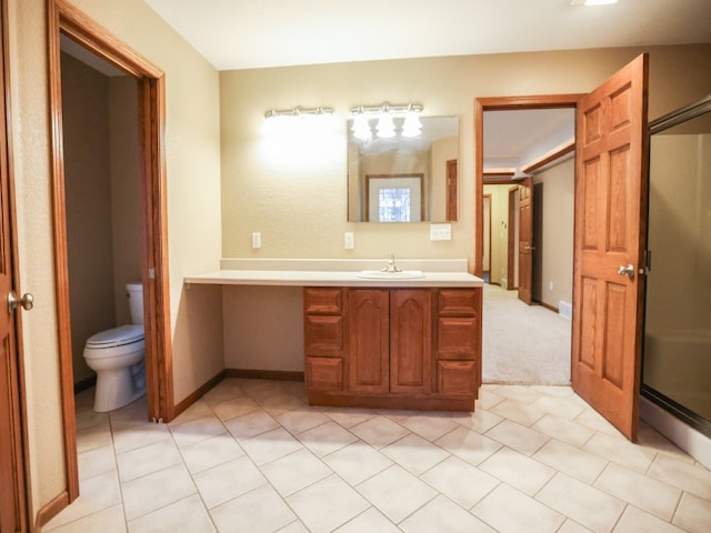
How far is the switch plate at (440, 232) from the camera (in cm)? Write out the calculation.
Endpoints: (429, 232), (451, 232)
True size: about 15.6 cm
Size in the image = 451 - 429 = 22 px
Focal length: about 360 px
Depth = focal length * true size / size in the image = 360 * 15.6 / 22 = 255.3 cm
